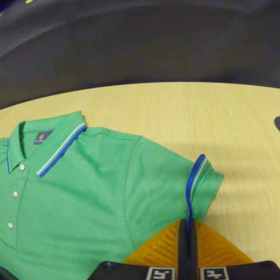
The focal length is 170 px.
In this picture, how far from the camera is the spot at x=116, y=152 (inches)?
Depth: 8.1 in.
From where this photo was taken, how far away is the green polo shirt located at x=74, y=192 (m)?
The green polo shirt located at x=74, y=192 sits about 0.171 m away.
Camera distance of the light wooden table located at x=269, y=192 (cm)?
13.0 cm, roughly.
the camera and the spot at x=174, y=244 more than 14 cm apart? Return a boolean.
false
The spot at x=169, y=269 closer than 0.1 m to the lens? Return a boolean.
true
